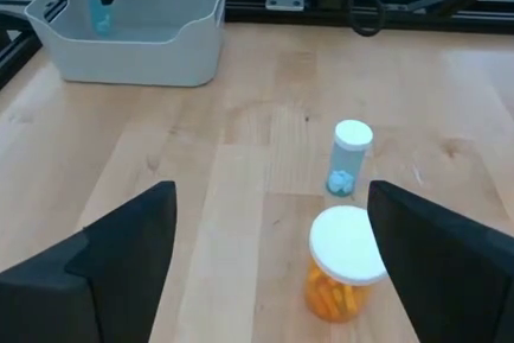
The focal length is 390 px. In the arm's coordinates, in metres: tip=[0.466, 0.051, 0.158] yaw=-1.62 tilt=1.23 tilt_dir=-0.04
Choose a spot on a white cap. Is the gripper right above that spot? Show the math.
White cap: at (344, 242)
Going straight down, the gripper lands: below the picture
Error right in the picture ≈ 0.043 m
Error up in the picture ≈ 0.048 m
Picture right, in the arm's axes = (cos(yaw), sin(yaw)) = (cos(-1.62), sin(-1.62)) = (-0.049, -0.999)
Picture up, in the arm's axes = (-sin(yaw), cos(yaw)) = (0.999, -0.049)
Move = error right · picture right + error up · picture up = 0.043 · (-0.049, -0.999) + 0.048 · (0.999, -0.049) = (0.046, -0.045) m
Goal = tip + move = (0.466, 0.051) + (0.046, -0.045) = (0.512, 0.006) m
Length of the move = √(0.046² + (-0.045)²) = 0.064 m
Lined up (within 0.02 m)? 0.064 ≥ 0.02, so no
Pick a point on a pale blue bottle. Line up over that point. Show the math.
Pale blue bottle: at (353, 134)
Going straight down, the gripper lands: below the picture
Error right in the picture ≈ 0.067 m
Error up in the picture ≈ 0.136 m
Picture right, in the arm's axes = (cos(yaw), sin(yaw)) = (cos(-1.62), sin(-1.62)) = (-0.049, -0.999)
Picture up, in the arm's axes = (-sin(yaw), cos(yaw)) = (0.999, -0.049)
Move = error right · picture right + error up · picture up = 0.067 · (-0.049, -0.999) + 0.136 · (0.999, -0.049) = (0.133, -0.074) m
Goal = tip + move = (0.466, 0.051) + (0.133, -0.074) = (0.599, -0.023) m
Length of the move = √(0.133² + (-0.074)²) = 0.152 m
Lined up before the move (within 0.02 m)? 0.152 ≥ 0.02, so no
